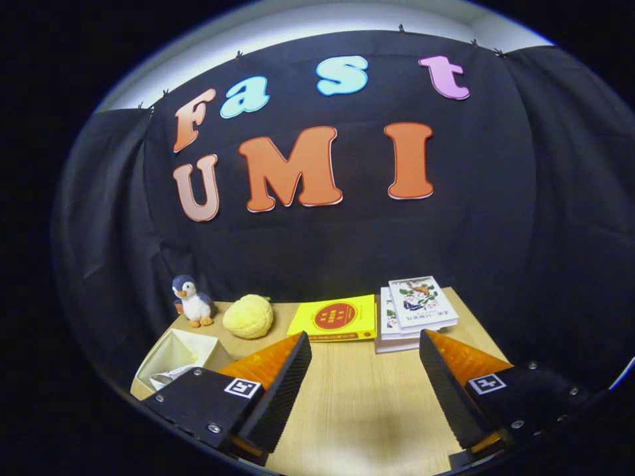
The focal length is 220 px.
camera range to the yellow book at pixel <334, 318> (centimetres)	57
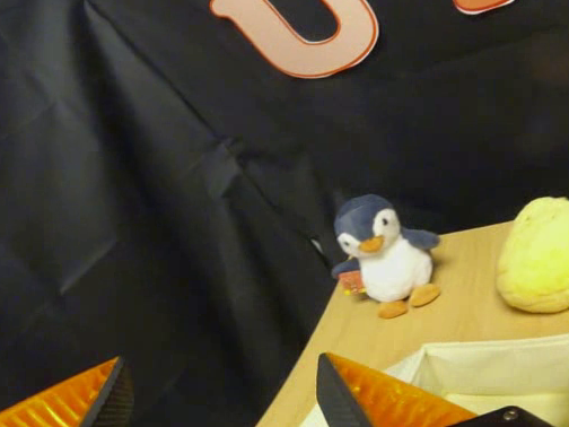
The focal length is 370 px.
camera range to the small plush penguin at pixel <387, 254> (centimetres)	55
